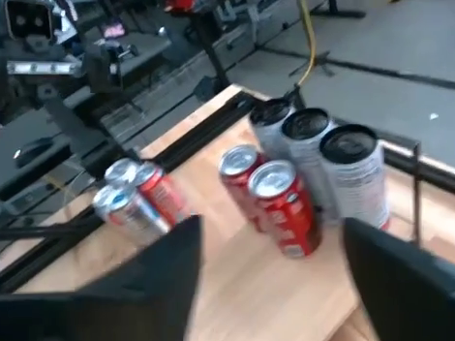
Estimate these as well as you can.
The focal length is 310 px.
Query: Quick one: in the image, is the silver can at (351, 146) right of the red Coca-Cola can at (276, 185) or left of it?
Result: right
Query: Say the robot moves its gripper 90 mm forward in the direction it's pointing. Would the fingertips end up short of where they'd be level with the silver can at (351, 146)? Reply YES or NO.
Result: YES.
